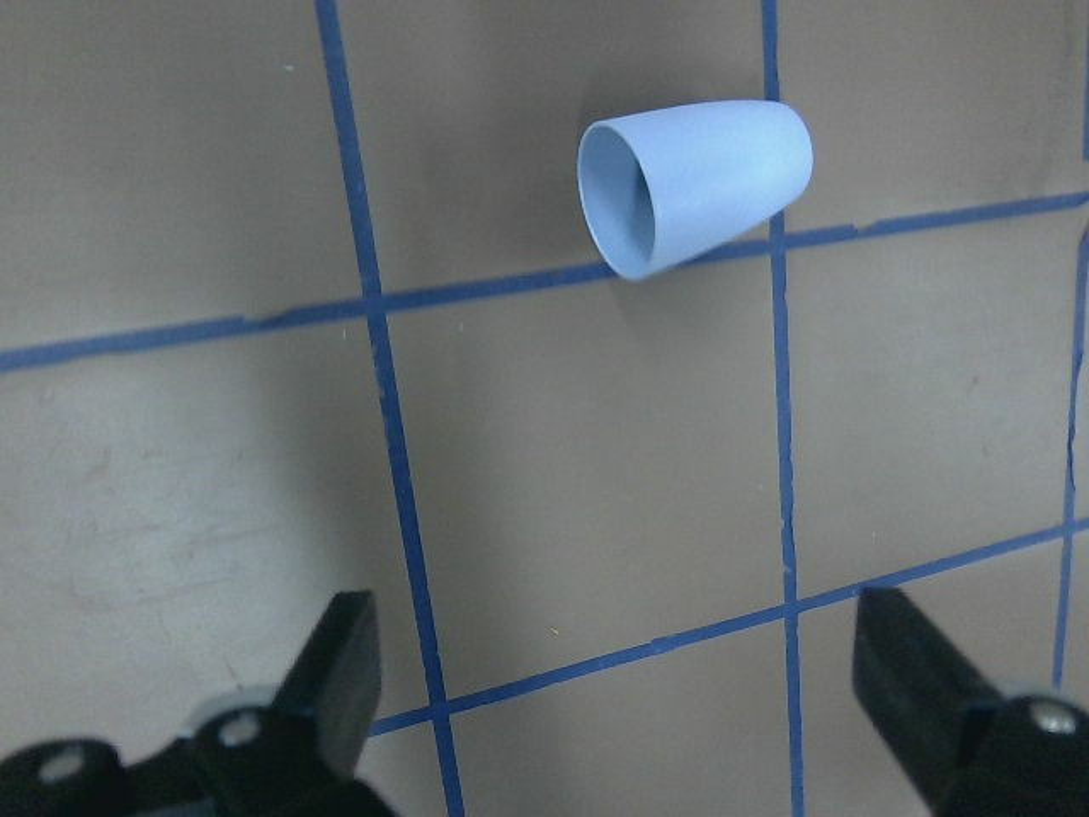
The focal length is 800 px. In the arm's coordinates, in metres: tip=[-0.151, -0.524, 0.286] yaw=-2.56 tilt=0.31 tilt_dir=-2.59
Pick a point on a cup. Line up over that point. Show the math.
Cup: at (674, 179)
Going straight down, the gripper lands at: (424, 369)
Offset right in the picture ≈ 0.112 m
Offset up in the picture ≈ 0.096 m
Picture right, in the arm's axes = (cos(yaw), sin(yaw)) = (cos(-2.56), sin(-2.56)) = (-0.836, -0.549)
Picture up, in the arm's axes = (-sin(yaw), cos(yaw)) = (0.549, -0.836)
Move = offset right * picture right + offset up * picture up = 0.112 * (-0.836, -0.549) + 0.096 * (0.549, -0.836) = (-0.041, -0.142) m
New position = tip + move = (-0.151, -0.524) + (-0.041, -0.142) = (-0.192, -0.666) m
Length of the move = sqrt((-0.041)^2 + (-0.142)^2) = 0.148 m
Already lined up (within 0.02 m)? 0.148 >= 0.02, so no
